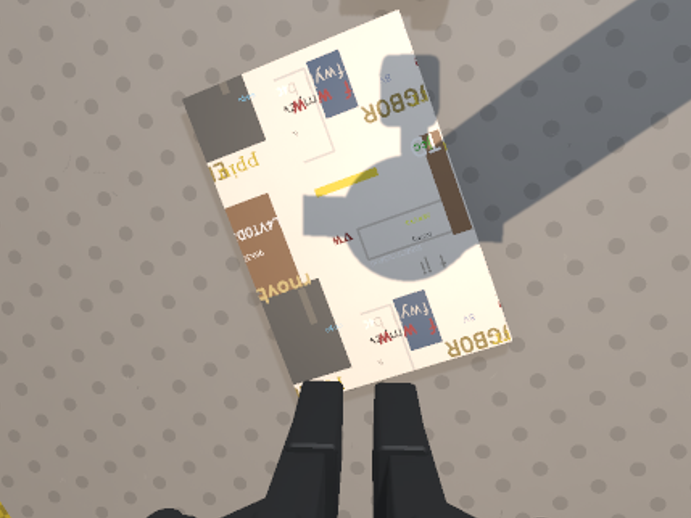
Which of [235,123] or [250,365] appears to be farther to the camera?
[250,365]

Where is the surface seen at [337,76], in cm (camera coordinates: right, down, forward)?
(-0.5, -12.2, 40.7)

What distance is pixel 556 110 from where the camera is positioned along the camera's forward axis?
399mm

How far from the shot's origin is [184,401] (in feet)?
1.588

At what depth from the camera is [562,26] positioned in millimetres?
389

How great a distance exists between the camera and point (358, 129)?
0.411 meters

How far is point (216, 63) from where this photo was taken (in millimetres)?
431

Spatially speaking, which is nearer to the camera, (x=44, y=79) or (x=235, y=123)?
(x=235, y=123)

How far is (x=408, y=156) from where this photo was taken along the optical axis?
1.343 feet

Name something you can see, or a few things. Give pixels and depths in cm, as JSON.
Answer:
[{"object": "book", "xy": [350, 209], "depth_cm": 42.3}]

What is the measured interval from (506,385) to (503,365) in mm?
15

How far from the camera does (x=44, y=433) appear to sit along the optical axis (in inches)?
20.10

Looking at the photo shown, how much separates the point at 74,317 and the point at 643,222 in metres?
0.423

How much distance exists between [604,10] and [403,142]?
151 millimetres

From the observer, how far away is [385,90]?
15.90 inches

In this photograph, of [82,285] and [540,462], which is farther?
[82,285]

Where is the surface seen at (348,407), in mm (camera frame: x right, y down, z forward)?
(3, 111, 462)

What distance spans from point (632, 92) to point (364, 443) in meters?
0.309
